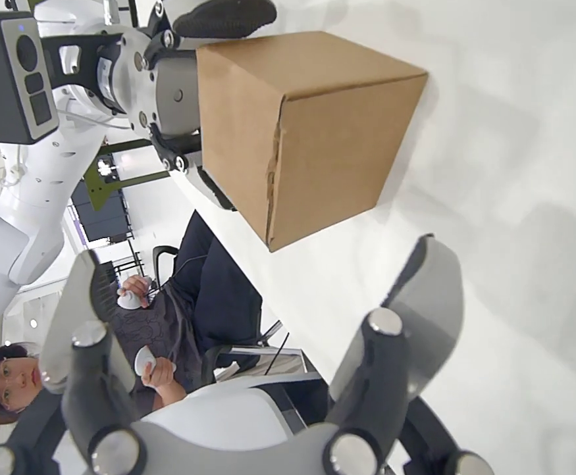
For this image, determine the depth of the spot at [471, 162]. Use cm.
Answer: 14.7 cm
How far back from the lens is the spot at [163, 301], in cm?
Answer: 96.2 cm
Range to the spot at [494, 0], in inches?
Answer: 4.6 in
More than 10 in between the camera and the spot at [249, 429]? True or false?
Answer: true
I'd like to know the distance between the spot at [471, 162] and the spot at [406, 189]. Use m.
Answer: 0.039 m
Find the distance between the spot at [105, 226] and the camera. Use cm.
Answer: 508.6 cm
